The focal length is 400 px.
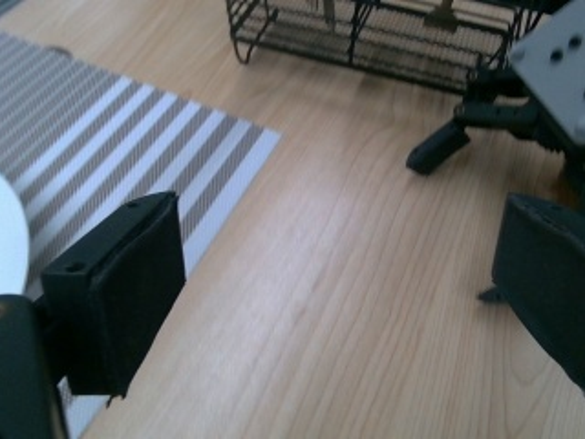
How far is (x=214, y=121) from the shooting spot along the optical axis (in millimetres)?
305

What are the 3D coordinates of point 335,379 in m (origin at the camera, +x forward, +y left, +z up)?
(0.210, -0.023, -0.085)

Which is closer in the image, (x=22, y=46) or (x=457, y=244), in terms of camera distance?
(x=457, y=244)

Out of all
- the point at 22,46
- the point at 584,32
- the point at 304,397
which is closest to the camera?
the point at 584,32

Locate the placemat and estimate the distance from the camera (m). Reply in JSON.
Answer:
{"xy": [108, 145], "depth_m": 0.298}

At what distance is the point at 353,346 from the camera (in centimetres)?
21.8

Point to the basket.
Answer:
[366,35]

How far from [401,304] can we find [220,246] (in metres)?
0.116

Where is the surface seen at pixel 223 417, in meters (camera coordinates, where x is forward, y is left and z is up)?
(0.204, 0.035, -0.101)

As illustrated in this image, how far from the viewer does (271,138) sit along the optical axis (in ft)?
0.966

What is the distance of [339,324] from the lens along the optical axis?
224 millimetres

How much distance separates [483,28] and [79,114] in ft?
1.038

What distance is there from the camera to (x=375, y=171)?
0.907 feet

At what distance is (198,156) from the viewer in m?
0.289

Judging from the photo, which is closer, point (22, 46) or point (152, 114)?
point (152, 114)

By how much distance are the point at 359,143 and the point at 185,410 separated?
0.666ft

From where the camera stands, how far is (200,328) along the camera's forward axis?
228 mm

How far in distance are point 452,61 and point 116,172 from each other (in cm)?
27.8

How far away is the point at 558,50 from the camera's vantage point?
0.502ft
